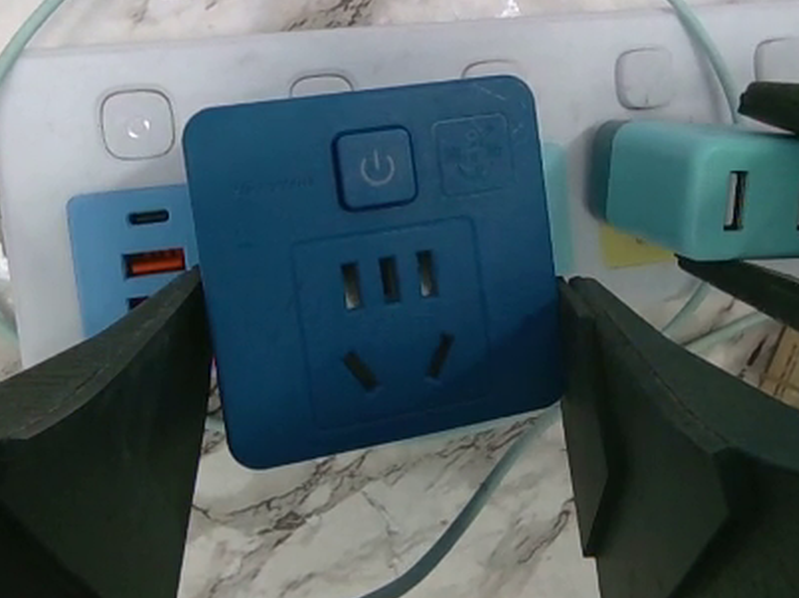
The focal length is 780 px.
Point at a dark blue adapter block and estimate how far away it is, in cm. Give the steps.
Location: (374, 269)
Edge pixels: (352, 97), (404, 439)
Apparent size = sqrt((404 - 352)**2 + (439 - 97)**2) = 346 px
Actual size ~ 5.7 cm
Depth = focal length * actual size / apparent size = 780 * 5.7 / 346 = 12.8 cm
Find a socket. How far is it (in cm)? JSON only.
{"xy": [386, 58], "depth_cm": 18.6}
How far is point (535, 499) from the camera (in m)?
0.23
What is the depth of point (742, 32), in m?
0.21
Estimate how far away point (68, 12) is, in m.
0.20
